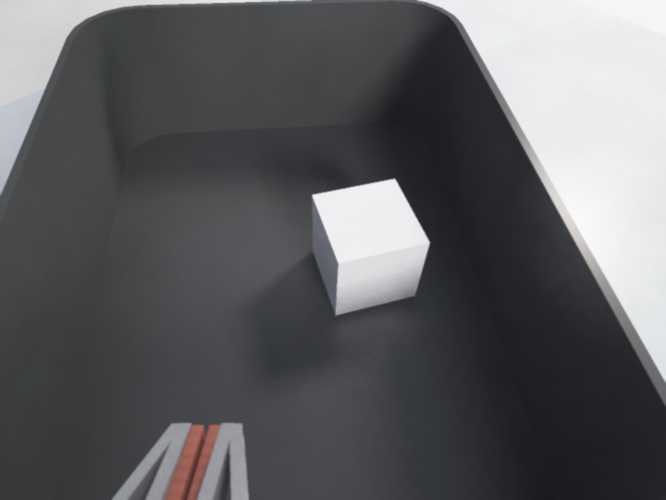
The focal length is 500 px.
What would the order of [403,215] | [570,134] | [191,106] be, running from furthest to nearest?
[570,134], [191,106], [403,215]

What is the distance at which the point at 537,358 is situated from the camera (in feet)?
0.53

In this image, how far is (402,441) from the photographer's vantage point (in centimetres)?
16.6

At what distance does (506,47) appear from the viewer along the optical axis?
335mm

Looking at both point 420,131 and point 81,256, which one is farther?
point 420,131

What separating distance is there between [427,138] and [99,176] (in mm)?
160

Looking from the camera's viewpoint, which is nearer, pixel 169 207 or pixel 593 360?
pixel 593 360

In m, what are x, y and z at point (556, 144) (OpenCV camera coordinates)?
(0.122, -0.058, 0.271)

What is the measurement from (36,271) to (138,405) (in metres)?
0.06

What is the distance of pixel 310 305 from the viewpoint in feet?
0.65

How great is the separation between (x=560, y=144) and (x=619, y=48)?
0.13m

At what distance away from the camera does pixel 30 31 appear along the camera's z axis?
33.2cm

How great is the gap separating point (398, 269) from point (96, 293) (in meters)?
0.12

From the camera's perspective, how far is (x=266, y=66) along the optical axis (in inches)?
9.46

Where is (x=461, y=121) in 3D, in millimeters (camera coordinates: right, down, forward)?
(55, -55, 213)

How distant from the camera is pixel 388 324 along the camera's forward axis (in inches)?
7.65

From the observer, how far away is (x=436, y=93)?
242mm
